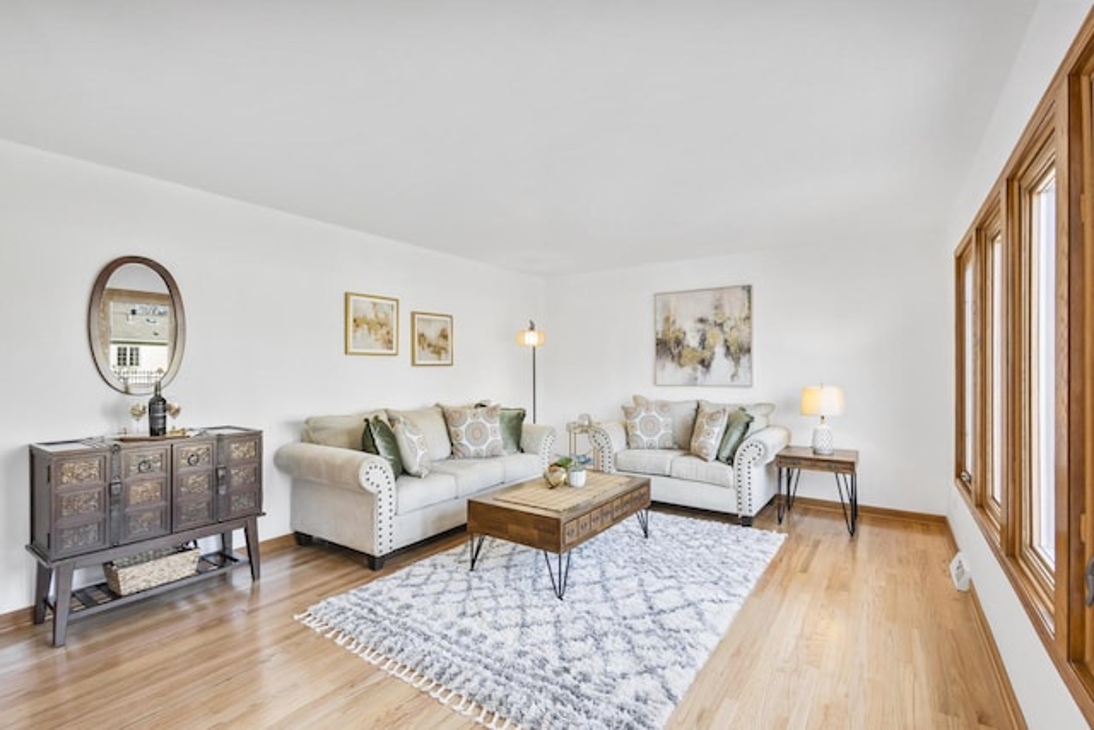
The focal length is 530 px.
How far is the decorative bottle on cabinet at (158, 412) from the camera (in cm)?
301.4
